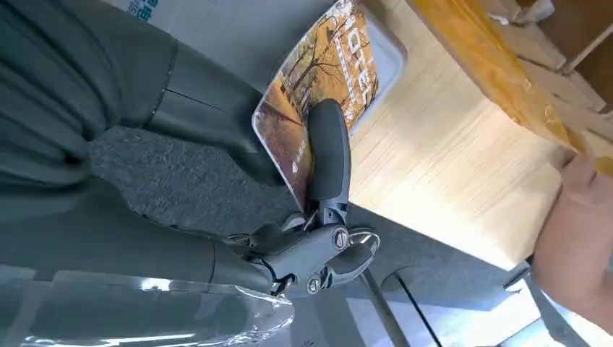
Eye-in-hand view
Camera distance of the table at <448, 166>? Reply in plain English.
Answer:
Looks like 27.7 cm.
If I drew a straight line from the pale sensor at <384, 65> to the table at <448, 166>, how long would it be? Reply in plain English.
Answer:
~15.6 cm
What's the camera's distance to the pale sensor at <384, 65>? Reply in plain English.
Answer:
Close to 15.7 cm.
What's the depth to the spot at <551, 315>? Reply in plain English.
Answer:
The depth is 286.5 cm.
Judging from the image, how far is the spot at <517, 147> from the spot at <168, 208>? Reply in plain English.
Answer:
Roughly 113.9 cm.
